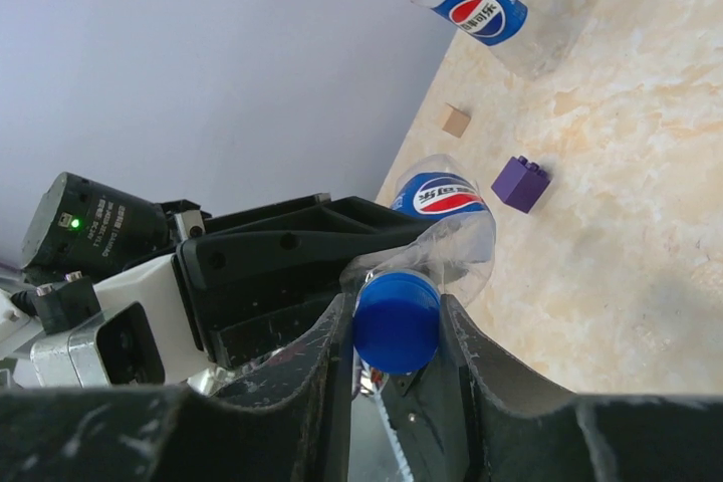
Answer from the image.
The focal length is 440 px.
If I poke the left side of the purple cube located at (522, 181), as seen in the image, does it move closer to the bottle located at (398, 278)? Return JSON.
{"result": "no"}
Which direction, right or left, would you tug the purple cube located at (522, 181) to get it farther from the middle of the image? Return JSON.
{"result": "right"}
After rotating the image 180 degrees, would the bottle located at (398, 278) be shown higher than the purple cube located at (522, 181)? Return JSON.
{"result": "yes"}
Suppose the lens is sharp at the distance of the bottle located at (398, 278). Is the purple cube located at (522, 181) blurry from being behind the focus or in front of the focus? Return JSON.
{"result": "behind the focus"}
